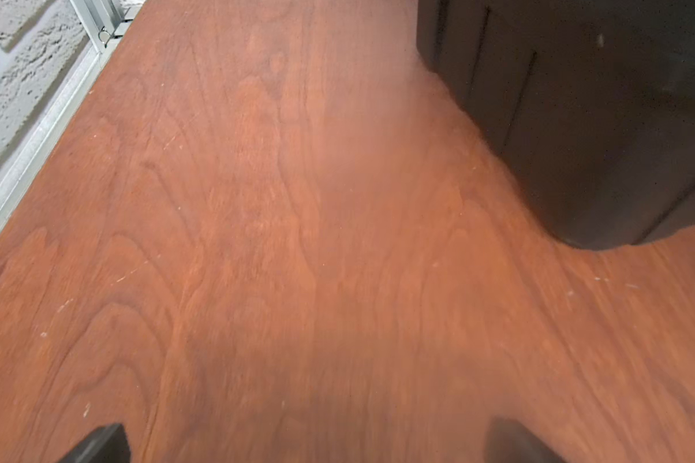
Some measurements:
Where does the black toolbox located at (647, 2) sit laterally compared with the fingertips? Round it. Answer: 0.09 m to the right
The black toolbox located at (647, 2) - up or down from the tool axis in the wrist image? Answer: up
